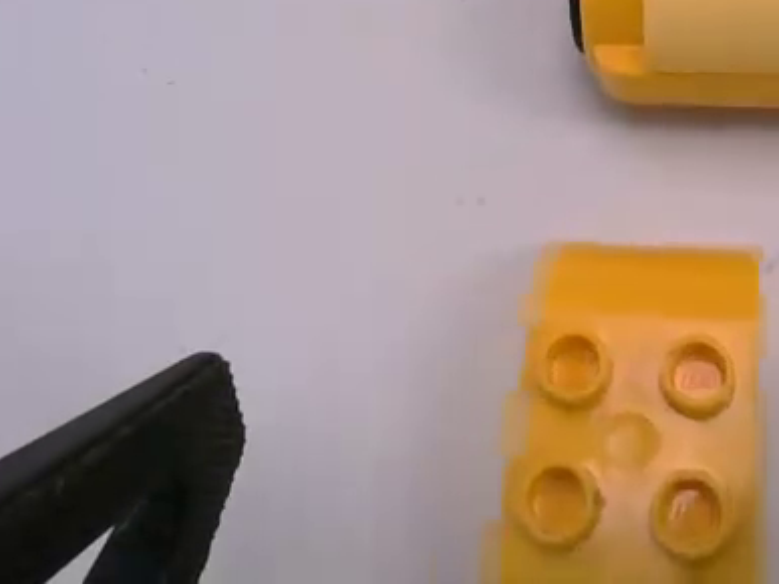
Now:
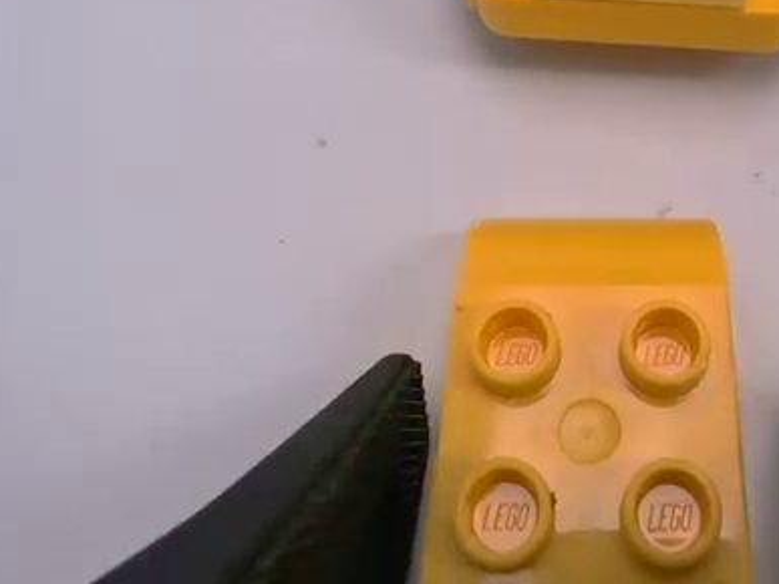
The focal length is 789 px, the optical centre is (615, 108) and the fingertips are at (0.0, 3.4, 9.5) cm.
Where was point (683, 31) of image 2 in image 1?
out of view
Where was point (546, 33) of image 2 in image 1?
[661, 99]
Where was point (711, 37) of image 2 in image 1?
out of view
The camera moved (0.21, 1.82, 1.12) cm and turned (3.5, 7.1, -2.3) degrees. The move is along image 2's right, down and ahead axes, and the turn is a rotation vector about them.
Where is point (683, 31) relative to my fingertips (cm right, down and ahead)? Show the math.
Match in image 1: out of view, so can't triangulate
Depth by eye ≈ 11.8 cm
Right of the camera = (x - centre x) · depth / focal length = (683 - 615) · 11.8 / 789 = 1.0 cm
Down from the camera = (y - centre y) · depth / focal length = (31 - 108) · 11.8 / 789 = -1.2 cm
From the fingertips = (right, down, depth) - fingertips = (1.0, -1.2, 11.8) - (0.0, 3.4, 9.5) = (1.0, -4.6, 2.3) cm
Is that point where the fingertips would close? no
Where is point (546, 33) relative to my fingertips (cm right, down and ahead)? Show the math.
Match in image 1: (661, 99)
Lens distortion: small
Without the rotation = (661, 99) rotated by (-3.5, -7.1, 2.3) degrees = (562, 147)
Shift in y = 147 - 33 = 114 px
Pixels from centre = 147 - 108 = 39 px
Depth = (focal length · move down - pixels from centre · move ahead) / shift = (789 · 1.82 - 39 · 1.12) / 114 = (1435.98 - 43.68) / 114 = 1392.3 / 114 = 12.2 cm
Right of the camera = (x - centre x) · depth / focal length = (546 - 615) · 12.2 / 789 = -1.1 cm
Down from the camera = (y - centre y) · depth / focal length = (33 - 108) · 12.2 / 789 = -1.2 cm
From the fingertips = (right, down, depth) - fingertips = (-1.1, -1.2, 12.2) - (0.0, 3.4, 9.5) = (-1.1, -4.6, 2.7) cm
Is that point where the fingertips would close? no
